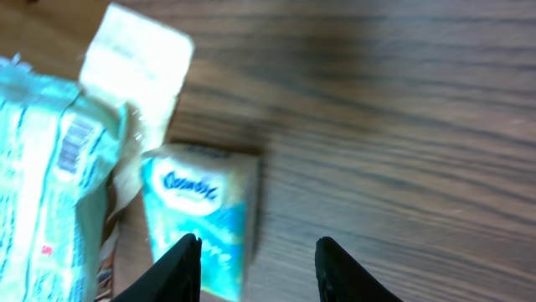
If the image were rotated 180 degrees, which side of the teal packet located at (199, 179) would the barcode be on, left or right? Right
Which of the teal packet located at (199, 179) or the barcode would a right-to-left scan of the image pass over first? The teal packet
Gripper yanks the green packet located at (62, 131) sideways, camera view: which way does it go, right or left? Right
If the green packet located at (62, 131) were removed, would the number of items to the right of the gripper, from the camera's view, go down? No
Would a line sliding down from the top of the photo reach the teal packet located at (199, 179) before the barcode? No
